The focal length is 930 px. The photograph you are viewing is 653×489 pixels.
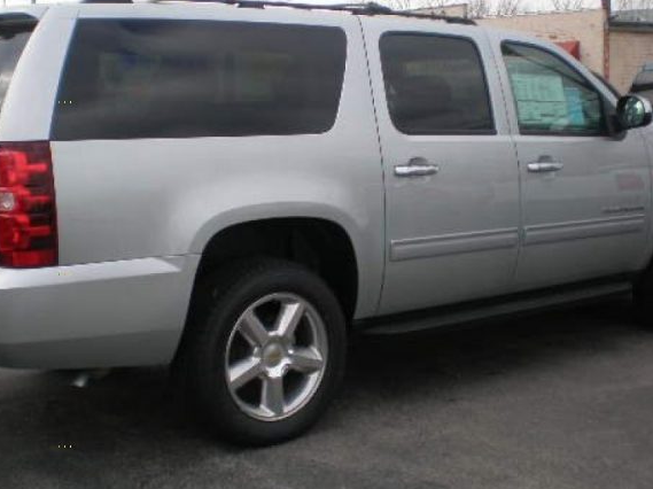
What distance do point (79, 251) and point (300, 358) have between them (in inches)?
46.2

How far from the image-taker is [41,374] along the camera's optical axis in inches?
203

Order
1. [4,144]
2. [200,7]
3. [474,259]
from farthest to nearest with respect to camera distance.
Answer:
[474,259], [200,7], [4,144]

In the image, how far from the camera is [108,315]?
3.56 metres

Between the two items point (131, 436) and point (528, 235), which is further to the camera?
point (528, 235)

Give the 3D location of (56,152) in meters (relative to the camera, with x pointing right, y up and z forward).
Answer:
(-1.01, 0.34, 3.44)

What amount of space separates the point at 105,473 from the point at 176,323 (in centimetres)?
69

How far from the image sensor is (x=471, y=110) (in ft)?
16.0

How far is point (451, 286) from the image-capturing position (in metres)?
4.77

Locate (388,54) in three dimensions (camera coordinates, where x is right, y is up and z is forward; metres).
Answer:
(0.31, 0.94, 4.59)

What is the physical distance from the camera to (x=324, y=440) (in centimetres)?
422

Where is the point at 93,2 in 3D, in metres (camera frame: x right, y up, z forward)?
(-0.96, 1.00, 3.78)

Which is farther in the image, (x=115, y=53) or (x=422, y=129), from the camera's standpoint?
(x=422, y=129)

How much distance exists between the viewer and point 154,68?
150 inches

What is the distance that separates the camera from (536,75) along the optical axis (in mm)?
5292

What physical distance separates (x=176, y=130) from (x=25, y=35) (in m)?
0.70

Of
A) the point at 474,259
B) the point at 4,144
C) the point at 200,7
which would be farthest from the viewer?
the point at 474,259

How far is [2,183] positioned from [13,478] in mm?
1216

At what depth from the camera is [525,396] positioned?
4.86 m

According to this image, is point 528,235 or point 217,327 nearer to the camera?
point 217,327

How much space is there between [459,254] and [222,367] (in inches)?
57.5

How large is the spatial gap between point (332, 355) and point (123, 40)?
1664 mm

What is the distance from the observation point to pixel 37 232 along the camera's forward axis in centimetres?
339
